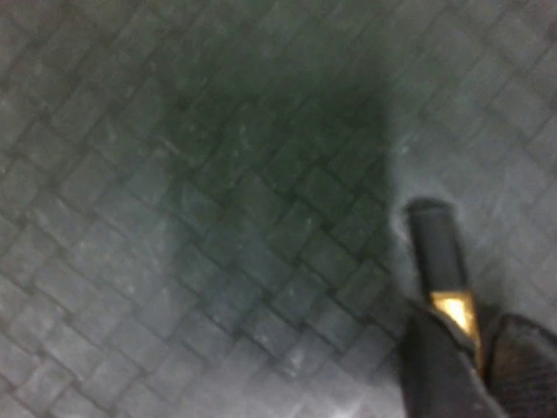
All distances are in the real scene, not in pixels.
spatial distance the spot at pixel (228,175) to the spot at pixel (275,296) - 0.028 m
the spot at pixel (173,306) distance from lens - 0.114 m
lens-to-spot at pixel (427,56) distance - 0.113 m
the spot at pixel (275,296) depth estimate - 0.115 m
